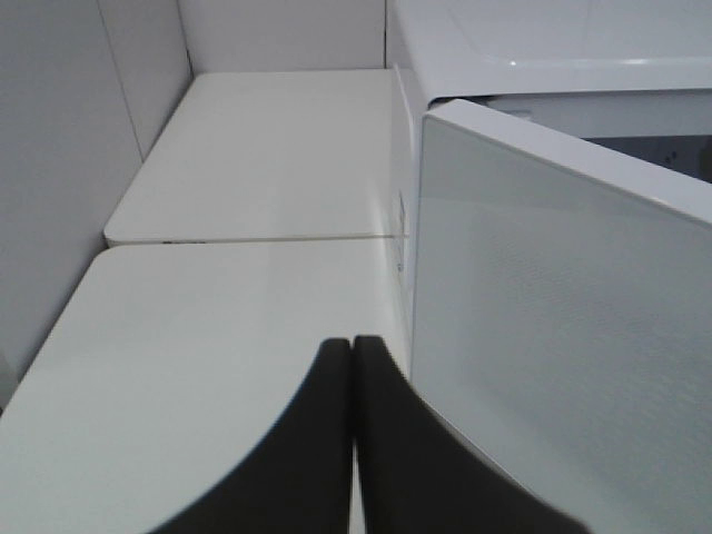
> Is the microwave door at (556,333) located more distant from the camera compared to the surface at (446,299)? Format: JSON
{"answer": false}
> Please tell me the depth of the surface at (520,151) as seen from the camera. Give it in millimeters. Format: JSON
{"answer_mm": 265}
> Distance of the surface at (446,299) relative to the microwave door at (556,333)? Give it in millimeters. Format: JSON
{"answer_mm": 84}
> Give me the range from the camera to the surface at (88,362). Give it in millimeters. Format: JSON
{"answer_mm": 506}
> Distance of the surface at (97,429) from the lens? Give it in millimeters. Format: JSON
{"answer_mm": 445}
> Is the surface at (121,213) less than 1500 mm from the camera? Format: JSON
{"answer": true}
